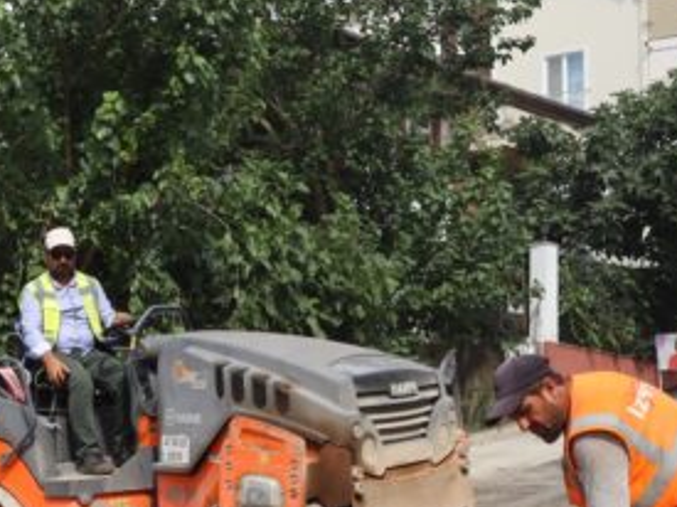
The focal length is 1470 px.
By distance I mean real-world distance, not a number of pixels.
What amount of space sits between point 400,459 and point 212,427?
2.90 ft

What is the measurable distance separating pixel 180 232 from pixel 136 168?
726 mm

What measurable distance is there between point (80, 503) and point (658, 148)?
19.9 meters

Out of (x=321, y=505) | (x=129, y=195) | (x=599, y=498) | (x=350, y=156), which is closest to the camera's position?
(x=599, y=498)

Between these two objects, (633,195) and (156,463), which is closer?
(156,463)

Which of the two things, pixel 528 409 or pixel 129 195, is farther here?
pixel 129 195

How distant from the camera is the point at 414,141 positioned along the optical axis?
18.0 m

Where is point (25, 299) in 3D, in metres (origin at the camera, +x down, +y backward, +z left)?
(0.24, -7.78, 1.68)

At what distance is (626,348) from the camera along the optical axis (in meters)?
25.1

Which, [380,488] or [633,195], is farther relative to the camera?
[633,195]

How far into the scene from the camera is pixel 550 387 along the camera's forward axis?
4514 mm

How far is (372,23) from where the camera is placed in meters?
18.1

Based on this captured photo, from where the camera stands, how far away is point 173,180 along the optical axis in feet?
35.8

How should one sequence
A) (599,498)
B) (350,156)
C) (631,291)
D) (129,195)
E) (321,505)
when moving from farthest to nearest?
(631,291) > (350,156) > (129,195) > (321,505) > (599,498)

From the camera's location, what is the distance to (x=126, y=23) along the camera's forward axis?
453 inches

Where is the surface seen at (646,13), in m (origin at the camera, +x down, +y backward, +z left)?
(-6.11, -39.21, -7.79)

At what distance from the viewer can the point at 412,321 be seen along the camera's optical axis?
1852 cm

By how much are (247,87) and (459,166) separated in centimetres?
640

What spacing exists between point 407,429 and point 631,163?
64.3 ft

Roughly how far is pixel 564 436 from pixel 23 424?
12.6ft

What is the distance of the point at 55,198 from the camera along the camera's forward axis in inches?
431

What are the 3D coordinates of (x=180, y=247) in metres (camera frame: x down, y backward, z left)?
(-0.05, -11.37, 1.22)

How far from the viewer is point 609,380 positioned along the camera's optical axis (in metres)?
4.53
